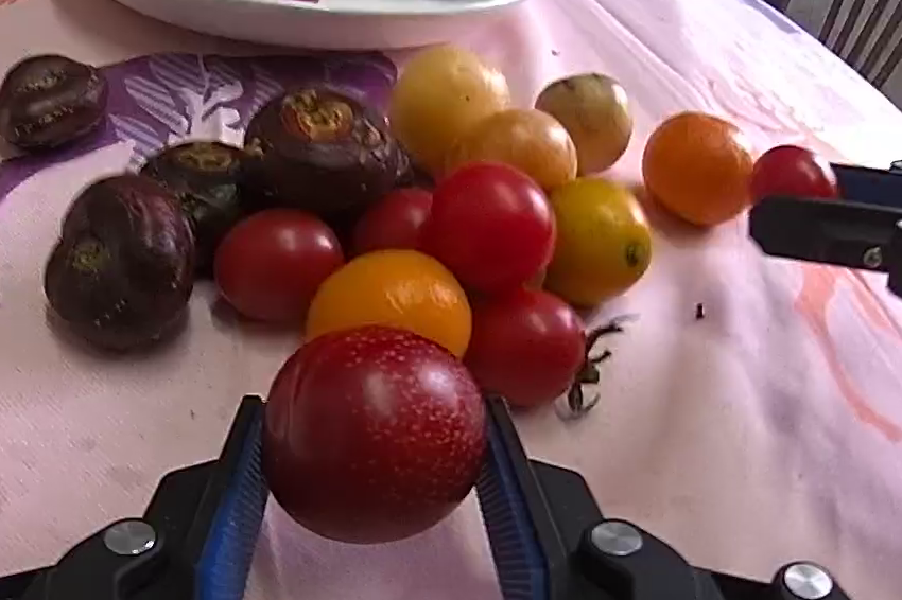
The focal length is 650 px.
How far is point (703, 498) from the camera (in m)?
0.139
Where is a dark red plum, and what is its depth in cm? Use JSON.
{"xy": [375, 433], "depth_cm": 9.5}
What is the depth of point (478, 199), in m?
0.147
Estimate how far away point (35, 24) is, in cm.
26.0
